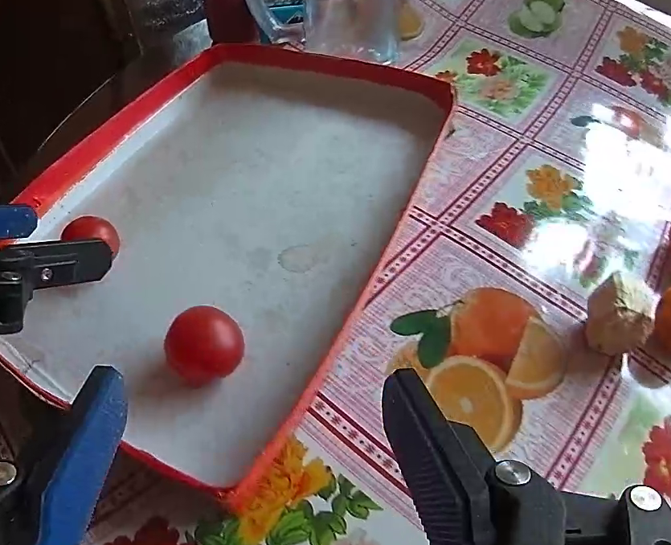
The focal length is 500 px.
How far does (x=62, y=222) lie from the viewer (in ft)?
0.899

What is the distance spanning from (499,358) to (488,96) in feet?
0.796

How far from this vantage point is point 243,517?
0.172 meters

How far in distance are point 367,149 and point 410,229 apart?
75mm

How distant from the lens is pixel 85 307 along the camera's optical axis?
23.3 centimetres

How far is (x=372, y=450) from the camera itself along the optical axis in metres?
0.192

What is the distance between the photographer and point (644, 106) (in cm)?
35.8

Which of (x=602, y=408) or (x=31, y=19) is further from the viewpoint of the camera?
(x=31, y=19)

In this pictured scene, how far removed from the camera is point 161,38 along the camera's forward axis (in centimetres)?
70.9

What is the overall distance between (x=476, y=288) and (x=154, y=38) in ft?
2.297

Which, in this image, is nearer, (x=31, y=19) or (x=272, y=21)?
(x=272, y=21)

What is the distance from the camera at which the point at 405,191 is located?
0.292m

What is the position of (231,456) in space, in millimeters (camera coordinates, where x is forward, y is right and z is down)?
(187, -40, 75)

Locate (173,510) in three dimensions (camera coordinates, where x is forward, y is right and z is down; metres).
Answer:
(0.172, -0.060, 0.095)

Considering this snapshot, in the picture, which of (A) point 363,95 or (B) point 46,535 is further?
(A) point 363,95

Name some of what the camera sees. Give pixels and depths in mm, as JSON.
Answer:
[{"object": "counter", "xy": [545, 112], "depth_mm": 360}]

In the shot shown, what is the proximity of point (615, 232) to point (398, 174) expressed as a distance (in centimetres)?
14.6

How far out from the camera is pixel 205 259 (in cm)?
25.6
